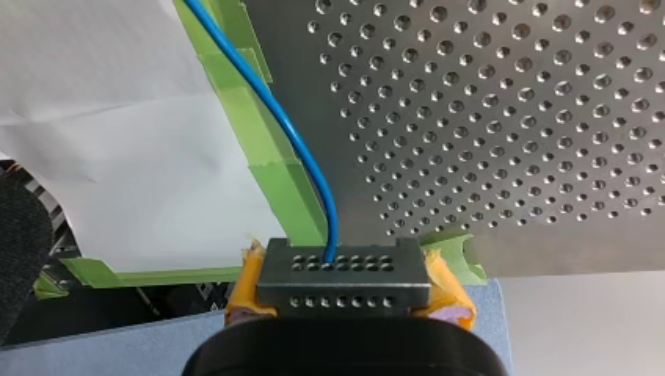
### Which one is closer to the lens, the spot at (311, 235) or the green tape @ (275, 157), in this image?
The green tape @ (275, 157).

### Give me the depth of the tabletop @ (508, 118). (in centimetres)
29.5 cm.

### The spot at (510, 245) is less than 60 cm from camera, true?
Yep.

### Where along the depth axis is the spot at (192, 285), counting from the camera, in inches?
37.9 in.

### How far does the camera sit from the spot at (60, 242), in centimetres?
53.4 cm.

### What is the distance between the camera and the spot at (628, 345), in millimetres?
451 mm.

